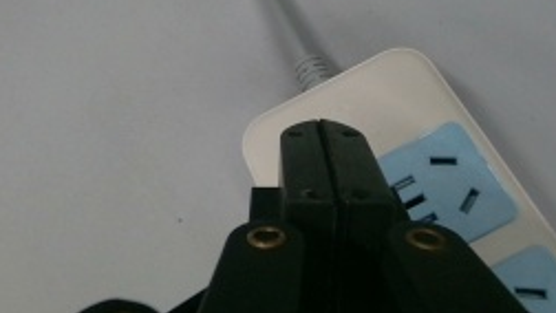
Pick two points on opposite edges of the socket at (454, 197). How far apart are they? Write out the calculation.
Actual size ≈ 3.3 cm
Opposite edges: (416, 139), (480, 235)
Apparent size = √((480 − 416)² + (235 − 139)²) = 115 px
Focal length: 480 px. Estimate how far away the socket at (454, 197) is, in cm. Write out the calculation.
Depth = focal length × actual size ÷ apparent size = 480 × 3.3 ÷ 115 = 13.8 cm
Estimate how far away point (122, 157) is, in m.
0.203
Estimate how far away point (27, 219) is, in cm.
20.3
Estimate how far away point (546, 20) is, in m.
0.183
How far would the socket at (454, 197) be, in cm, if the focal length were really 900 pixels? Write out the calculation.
Depth = focal length × actual size ÷ apparent size = 900 × 3.3 ÷ 115 = 25.8 cm
